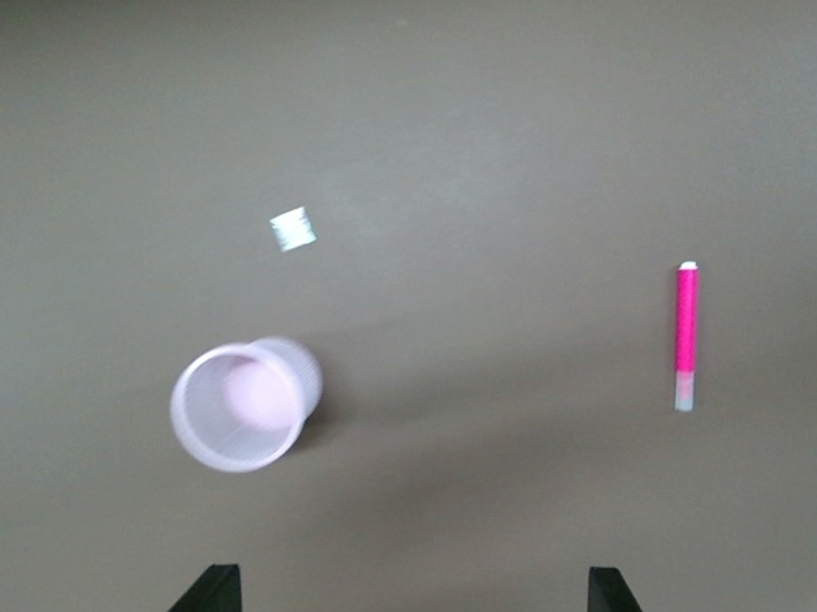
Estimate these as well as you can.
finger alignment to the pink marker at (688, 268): Right 21.4 cm / up 10.9 cm
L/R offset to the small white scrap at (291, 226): Left 12.6 cm
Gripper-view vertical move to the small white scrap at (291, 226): Up
